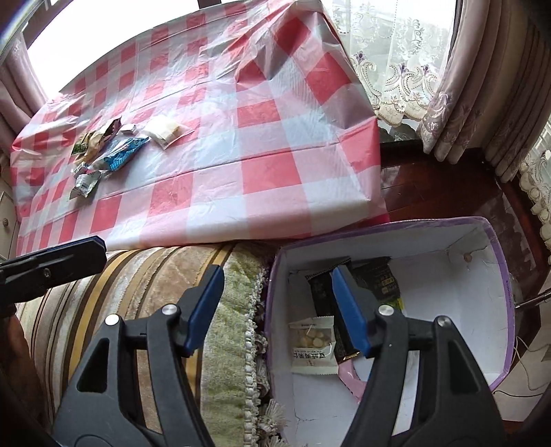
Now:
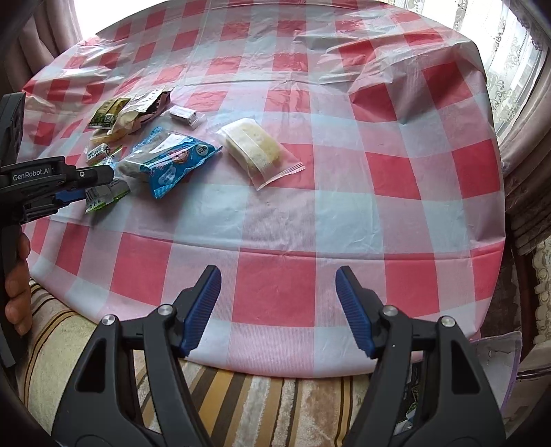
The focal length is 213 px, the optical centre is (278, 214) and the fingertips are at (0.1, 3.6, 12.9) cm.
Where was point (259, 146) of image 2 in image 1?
[166, 127]
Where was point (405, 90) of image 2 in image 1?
[266, 55]
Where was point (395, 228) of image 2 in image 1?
[252, 141]
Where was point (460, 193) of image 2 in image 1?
[318, 102]
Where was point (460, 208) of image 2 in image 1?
[320, 113]
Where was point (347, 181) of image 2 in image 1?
[220, 127]
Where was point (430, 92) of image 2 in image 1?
[281, 47]
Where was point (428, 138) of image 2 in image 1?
[287, 79]
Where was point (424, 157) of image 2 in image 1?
[286, 93]
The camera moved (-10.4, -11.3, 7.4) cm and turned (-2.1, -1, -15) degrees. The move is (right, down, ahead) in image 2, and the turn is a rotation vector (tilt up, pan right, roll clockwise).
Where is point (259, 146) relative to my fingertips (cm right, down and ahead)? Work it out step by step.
Match in image 1: (166, 127)
Lens distortion: too large to triangulate
Depth by eye ≈ 18.3 cm
Right of the camera ≈ -1.7 cm
Down from the camera ≈ -6.1 cm
Offset = (right, down, depth) − fingertips = (-1.7, -6.1, 18.3) − (0.1, 3.6, 12.9) = (-1.8, -9.7, 5.4) cm
Would closing now pinch that exact spot? no
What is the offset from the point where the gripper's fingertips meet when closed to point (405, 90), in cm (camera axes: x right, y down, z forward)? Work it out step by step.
Match in image 1: (266, 55)
Lens distortion: too large to triangulate
Depth by eye ≈ 19.6 cm
Right of the camera ≈ 15.9 cm
Down from the camera ≈ -15.5 cm
Offset = (right, down, depth) − fingertips = (15.9, -15.5, 19.6) − (0.1, 3.6, 12.9) = (15.8, -19.1, 6.7) cm
Would closing now pinch that exact spot? no
